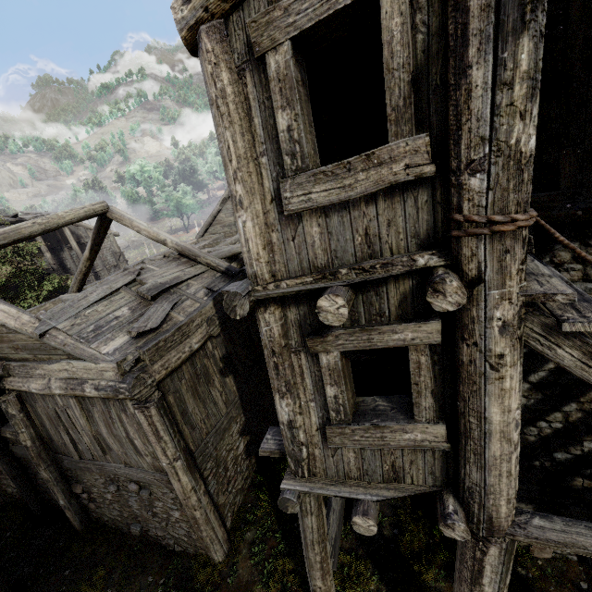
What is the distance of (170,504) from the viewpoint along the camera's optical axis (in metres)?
7.13

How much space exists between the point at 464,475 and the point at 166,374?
5770 mm

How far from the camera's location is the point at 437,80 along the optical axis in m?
2.22

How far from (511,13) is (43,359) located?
364 inches

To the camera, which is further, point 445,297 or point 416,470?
point 416,470

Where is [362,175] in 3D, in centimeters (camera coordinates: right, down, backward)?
(57, -104, -255)

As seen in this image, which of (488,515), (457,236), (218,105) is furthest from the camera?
(488,515)

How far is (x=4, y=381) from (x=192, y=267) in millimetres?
5562

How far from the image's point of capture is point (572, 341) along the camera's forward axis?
2.40 meters

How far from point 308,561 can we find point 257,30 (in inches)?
270

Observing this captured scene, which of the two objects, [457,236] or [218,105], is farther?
[218,105]

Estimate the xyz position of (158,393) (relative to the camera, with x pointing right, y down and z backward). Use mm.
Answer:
(-2900, 2061, -6250)

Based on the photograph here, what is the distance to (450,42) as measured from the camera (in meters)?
2.03

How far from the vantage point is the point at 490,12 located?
1.80 metres

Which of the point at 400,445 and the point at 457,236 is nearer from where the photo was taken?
the point at 457,236

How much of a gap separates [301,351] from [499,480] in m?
2.35

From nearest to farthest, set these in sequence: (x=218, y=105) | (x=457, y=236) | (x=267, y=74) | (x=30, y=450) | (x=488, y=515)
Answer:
1. (x=457, y=236)
2. (x=267, y=74)
3. (x=218, y=105)
4. (x=488, y=515)
5. (x=30, y=450)

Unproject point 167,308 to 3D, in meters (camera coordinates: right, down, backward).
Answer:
(-3.23, 0.31, -7.46)

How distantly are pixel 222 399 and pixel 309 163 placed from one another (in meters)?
7.18

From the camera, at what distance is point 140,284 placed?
8.12m

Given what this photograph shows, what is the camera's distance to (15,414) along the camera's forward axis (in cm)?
770

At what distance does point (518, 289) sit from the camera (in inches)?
92.4

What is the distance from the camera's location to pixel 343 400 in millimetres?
3441
